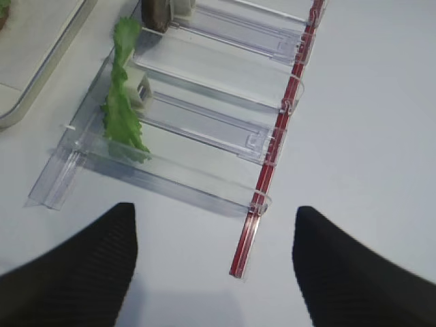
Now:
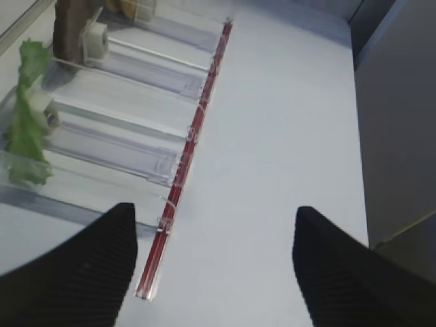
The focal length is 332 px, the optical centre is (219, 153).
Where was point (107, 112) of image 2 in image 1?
[197, 79]
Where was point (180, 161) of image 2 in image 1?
[272, 137]
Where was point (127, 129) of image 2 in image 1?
[216, 98]
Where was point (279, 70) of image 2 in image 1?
[394, 18]
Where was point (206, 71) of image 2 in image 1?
[304, 23]
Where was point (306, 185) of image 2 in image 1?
[417, 168]
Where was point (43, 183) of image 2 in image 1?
[140, 162]
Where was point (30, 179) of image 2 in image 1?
[128, 156]
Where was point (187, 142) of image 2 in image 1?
[280, 114]
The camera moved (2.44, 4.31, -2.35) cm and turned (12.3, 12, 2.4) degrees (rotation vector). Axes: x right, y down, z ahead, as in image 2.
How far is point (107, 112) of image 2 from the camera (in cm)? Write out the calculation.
Same point in image 1: (197, 79)
Lens distortion: small
Corrected for the turn = (197, 79) rotated by (-12.3, -12, -2.4) degrees = (125, 153)
Shift in y = 153 − 112 = 41 px
Pixels from centre = 153 − 153 = 0 px
Depth = (focal length × move down − pixels from centre × move ahead) / shift = (332 × 4.31 − 0 × (-2.35)) / 41 = (1430.92 − 0) / 41 = 1430.92 / 41 = 34.9 cm
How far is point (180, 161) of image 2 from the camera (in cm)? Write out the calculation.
Same point in image 1: (272, 137)
Lens distortion: small
Corrected for the turn = (272, 137) rotated by (-12.3, -12, -2.4) degrees = (203, 208)
Shift in y = 208 − 161 = 47 px
Pixels from centre = 208 − 153 = 55 px
Depth = (focal length × move down − pixels from centre × move ahead) / shift = (332 × 4.31 − 55 × (-2.35)) / 47 = (1430.92 − (-129.25)) / 47 = 1560.17 / 47 = 33.2 cm
